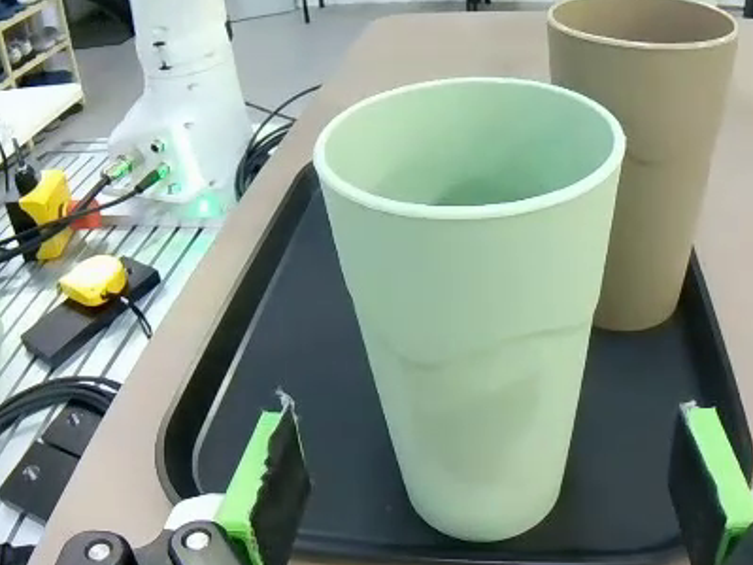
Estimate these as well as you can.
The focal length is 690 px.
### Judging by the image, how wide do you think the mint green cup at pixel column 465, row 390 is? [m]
Approx. 0.071m.

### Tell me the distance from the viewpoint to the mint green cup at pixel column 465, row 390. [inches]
Approx. 7.6in.

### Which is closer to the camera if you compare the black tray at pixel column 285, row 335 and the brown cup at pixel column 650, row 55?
The brown cup.

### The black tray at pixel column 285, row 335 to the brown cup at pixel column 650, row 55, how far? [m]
Approx. 0.237m.

